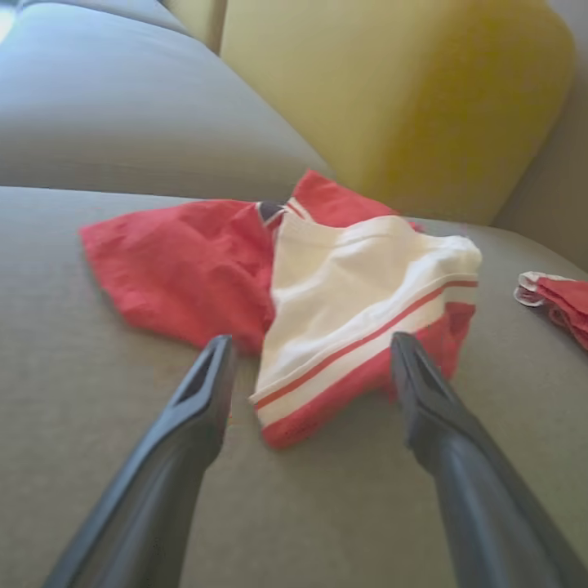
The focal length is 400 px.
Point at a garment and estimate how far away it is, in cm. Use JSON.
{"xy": [308, 274], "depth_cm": 24.4}
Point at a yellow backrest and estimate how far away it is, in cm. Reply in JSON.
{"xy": [417, 84], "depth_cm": 59.5}
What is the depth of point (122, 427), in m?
0.184
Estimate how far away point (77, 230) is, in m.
0.292
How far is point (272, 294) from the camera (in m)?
0.238
